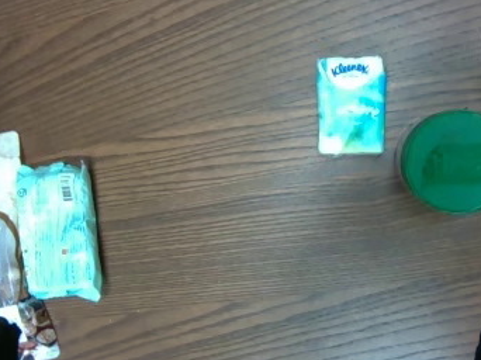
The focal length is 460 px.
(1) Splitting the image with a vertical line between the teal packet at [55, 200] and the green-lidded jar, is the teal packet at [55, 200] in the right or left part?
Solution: left
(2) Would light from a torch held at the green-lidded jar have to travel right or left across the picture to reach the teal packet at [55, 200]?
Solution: left
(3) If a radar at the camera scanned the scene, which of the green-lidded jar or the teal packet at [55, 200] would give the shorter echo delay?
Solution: the green-lidded jar
